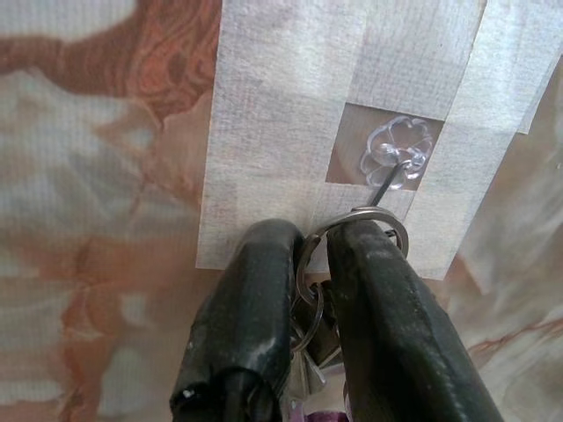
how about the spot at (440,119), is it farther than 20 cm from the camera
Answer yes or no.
no
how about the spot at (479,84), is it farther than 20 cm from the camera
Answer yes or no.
no
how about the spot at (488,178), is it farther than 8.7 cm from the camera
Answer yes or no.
yes
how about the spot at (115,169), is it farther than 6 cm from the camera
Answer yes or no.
yes
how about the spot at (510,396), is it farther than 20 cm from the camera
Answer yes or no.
yes
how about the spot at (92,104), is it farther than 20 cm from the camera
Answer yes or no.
no
